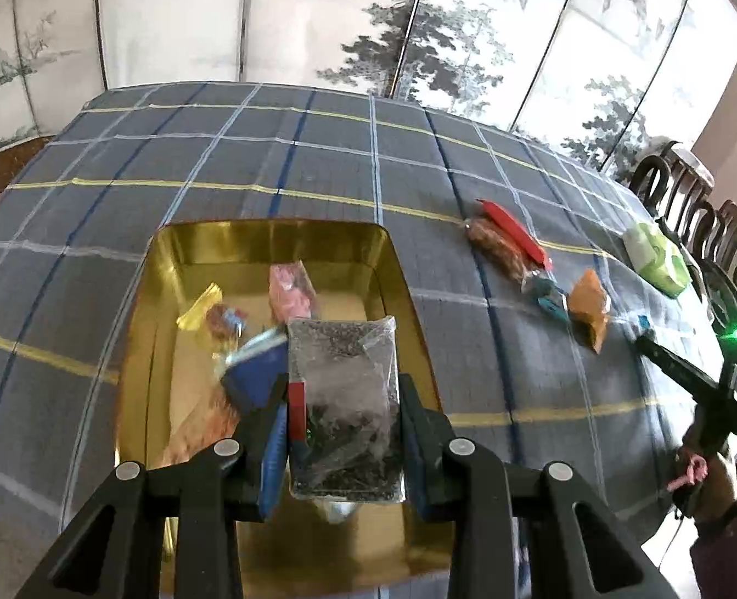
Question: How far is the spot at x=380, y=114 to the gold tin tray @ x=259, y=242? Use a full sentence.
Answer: From the spot at x=380, y=114 to the gold tin tray @ x=259, y=242 it is 37.4 centimeters.

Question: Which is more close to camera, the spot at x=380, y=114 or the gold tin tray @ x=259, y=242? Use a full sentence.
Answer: Looking at the spot at x=380, y=114 and the gold tin tray @ x=259, y=242, the camera sits closer to the gold tin tray @ x=259, y=242.

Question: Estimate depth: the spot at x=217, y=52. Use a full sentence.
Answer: The range from the camera to the spot at x=217, y=52 is 75.5 centimeters.

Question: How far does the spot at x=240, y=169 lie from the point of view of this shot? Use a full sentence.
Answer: Seen from the camera, the spot at x=240, y=169 lies at a depth of 33.3 centimeters.

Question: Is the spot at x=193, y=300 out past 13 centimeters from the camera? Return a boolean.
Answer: true

